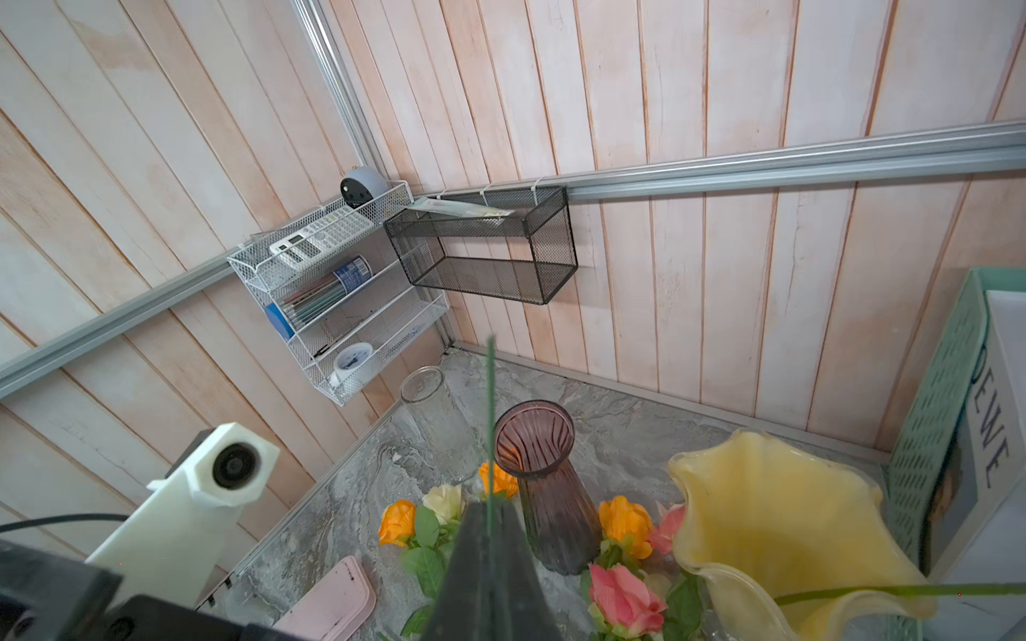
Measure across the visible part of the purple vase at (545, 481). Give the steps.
True size ≈ 23.5 cm
Opposite edges: (523, 401), (571, 574)
Size in pixels = √((571 - 523)² + (574 - 401)²) = 180 px
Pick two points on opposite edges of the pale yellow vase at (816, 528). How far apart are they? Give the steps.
True size ≈ 14.1 cm
Opposite edges: (705, 585), (882, 496)
Size in pixels = √((882 - 705)² + (585 - 496)²) = 198 px
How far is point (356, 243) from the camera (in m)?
0.712
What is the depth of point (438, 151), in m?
0.671
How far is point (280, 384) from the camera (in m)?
0.697
